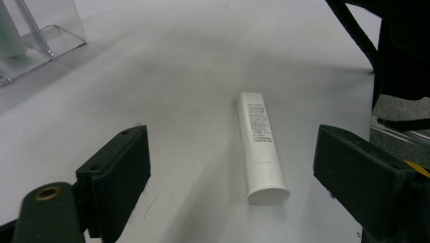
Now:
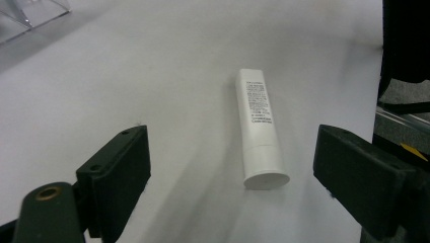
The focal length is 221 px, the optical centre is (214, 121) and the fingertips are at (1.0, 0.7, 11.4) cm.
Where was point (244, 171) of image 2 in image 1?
[247, 186]
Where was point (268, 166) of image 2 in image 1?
[270, 182]
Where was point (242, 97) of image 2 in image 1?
[244, 118]
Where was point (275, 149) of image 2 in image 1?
[276, 166]
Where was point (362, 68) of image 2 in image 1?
[355, 90]
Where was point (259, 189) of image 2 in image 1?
[262, 204]
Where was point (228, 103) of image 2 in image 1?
[231, 124]
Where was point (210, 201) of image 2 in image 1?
[216, 216]
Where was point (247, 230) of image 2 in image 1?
[252, 242]
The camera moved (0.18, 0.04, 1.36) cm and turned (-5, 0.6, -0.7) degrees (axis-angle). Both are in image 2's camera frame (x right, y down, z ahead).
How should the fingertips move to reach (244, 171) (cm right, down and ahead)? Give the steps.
Same point in image 1: (247, 186)
Lens distortion: small
Without the rotation = (247, 186) rotated by (5, -0.6, 0.7) degrees = (243, 166)
Shift in y = 166 - 171 = -5 px, too small to triangulate
Depth: about 13.2 cm
Right of the camera = (x - centre x) * depth / focal length = (244 - 214) * 13.2 / 221 = 1.8 cm
Down from the camera = (y - centre y) * depth / focal length = (171 - 121) * 13.2 / 221 = 3.0 cm
Offset = (right, down, depth) - fingertips = (1.8, 3.0, 13.2) - (1.0, 0.7, 11.4) = (0.8, 2.3, 1.8) cm
If I closed now, would that point be between the fingertips? no
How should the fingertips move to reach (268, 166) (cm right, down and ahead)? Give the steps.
Same point in image 1: (270, 182)
Lens distortion: small
Without the rotation = (270, 182) rotated by (5, -0.6, 0.7) degrees = (266, 162)
Shift in y = 162 - 166 = -4 px, too small to triangulate
Depth: about 12.1 cm
Right of the camera = (x - centre x) * depth / focal length = (268 - 214) * 12.1 / 221 = 3.0 cm
Down from the camera = (y - centre y) * depth / focal length = (166 - 121) * 12.1 / 221 = 2.5 cm
Offset = (right, down, depth) - fingertips = (3.0, 2.5, 12.1) - (1.0, 0.7, 11.4) = (2.0, 1.8, 0.7) cm
If I closed now, would that point be between the fingertips? no
